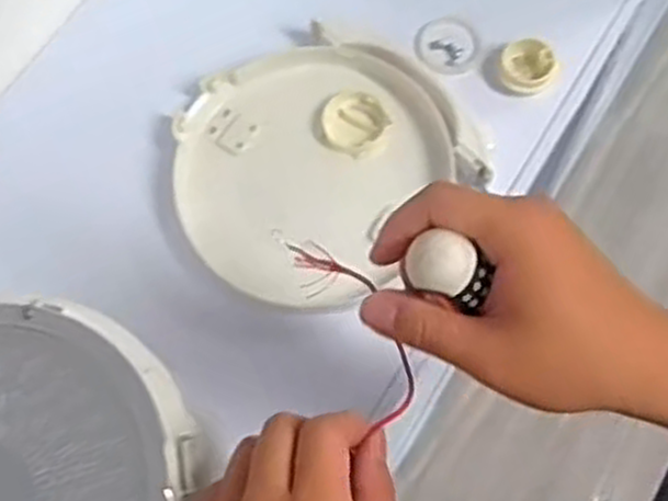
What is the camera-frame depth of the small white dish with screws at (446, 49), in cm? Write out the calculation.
Edge pixels: (414, 46), (478, 46)
Physical size parallel to the image plane ≈ 5.2 cm
Size in pixels = 478 - 414 = 64 px
Focal length ≈ 870 px
Depth = focal length * physical size / size in pixels = 870 * 5.2 / 64 = 70.7 cm
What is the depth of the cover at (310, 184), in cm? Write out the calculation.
Edge pixels: (414, 59), (221, 280)
Physical size parallel to the image plane ≈ 22.0 cm
Size in pixels = sqrt((414 - 221)^2 + (280 - 59)^2) = 293 px
Depth = focal length * physical size / size in pixels = 870 * 22.0 / 293 = 65.3 cm
